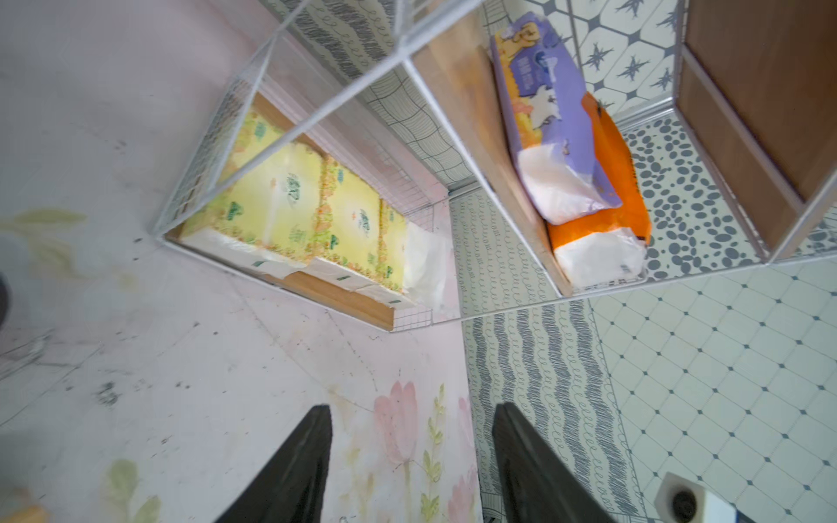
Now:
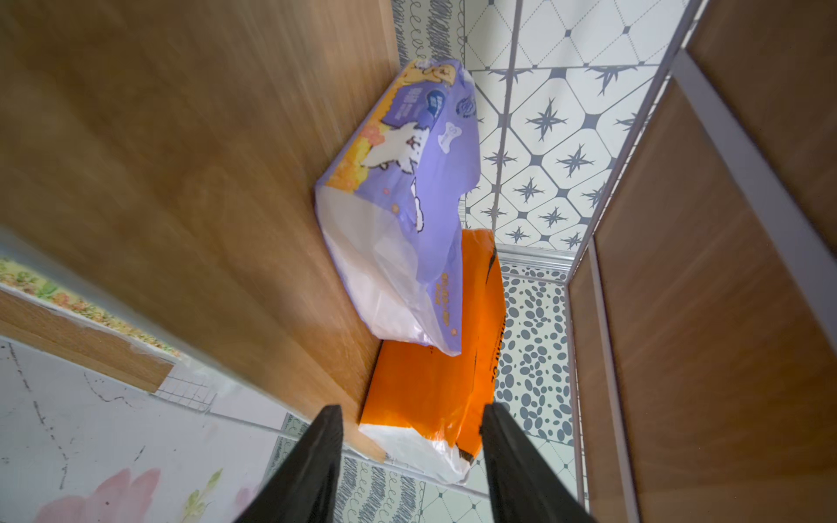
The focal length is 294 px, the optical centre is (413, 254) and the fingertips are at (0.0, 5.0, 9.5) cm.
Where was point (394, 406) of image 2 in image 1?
[575, 228]
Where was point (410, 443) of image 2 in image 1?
[594, 247]
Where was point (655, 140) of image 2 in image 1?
out of view
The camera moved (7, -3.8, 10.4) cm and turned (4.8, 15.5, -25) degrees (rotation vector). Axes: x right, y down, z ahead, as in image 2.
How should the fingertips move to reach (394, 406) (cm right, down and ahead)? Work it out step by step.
Match in image 1: (575, 228)
Lens distortion: small, but non-square pixels can throw off triangulation
Depth by eye ≈ 16.9 cm
Right of the camera ≈ -1.1 cm
Down from the camera ≈ 8.2 cm
Offset = (right, down, depth) - fingertips = (-1.1, 8.2, 16.9) - (0.0, 5.0, 9.5) = (-1.1, 3.2, 7.4) cm
Would the fingertips close on that exact spot? no
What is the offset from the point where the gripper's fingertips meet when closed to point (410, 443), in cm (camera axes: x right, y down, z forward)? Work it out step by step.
Match in image 1: (594, 247)
Lens distortion: small, but non-square pixels can throw off triangulation
Depth by eye ≈ 17.7 cm
Right of the camera ≈ -0.2 cm
Down from the camera ≈ 10.6 cm
Offset = (right, down, depth) - fingertips = (-0.2, 10.6, 17.7) - (0.0, 5.0, 9.5) = (-0.2, 5.6, 8.2) cm
Would the fingertips close on that exact spot? no
